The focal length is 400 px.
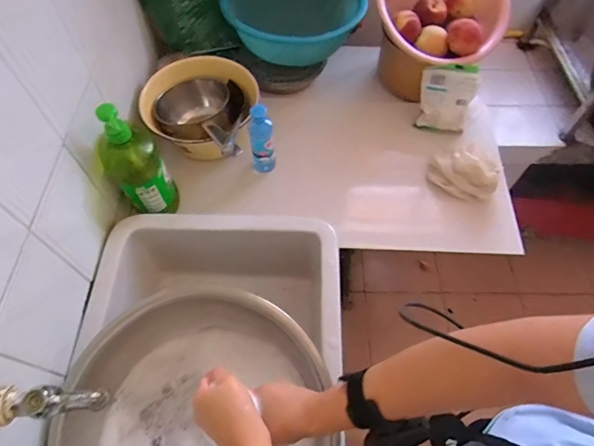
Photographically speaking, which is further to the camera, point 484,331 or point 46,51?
point 46,51

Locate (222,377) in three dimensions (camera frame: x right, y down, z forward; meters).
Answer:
(-0.092, 0.192, 0.492)

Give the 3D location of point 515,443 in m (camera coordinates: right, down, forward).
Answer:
(0.247, 0.249, 0.447)

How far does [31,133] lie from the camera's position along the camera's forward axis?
0.51m

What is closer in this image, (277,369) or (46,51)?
(46,51)

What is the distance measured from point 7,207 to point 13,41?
0.20m

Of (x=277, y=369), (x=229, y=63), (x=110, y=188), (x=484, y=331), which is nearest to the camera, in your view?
(x=484, y=331)

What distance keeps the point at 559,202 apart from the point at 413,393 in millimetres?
1224

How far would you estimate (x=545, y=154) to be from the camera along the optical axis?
0.99 metres

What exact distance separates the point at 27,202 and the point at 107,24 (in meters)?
0.40

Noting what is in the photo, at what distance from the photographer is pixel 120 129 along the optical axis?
0.61 m

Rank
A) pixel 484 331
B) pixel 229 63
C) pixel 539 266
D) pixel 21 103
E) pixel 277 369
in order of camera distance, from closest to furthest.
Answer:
pixel 484 331, pixel 21 103, pixel 277 369, pixel 229 63, pixel 539 266

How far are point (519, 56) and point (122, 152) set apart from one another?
3.685 ft

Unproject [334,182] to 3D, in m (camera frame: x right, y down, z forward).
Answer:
(0.129, -0.138, 1.354)

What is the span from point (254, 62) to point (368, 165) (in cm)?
49.1

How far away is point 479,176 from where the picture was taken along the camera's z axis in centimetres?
77.6

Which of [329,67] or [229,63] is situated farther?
[329,67]

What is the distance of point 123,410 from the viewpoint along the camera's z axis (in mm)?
629

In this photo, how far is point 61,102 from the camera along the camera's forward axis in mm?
578

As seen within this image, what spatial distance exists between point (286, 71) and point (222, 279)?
525 mm

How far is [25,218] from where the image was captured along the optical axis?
50.4cm

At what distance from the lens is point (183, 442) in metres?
0.60

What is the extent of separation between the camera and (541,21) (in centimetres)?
110.6
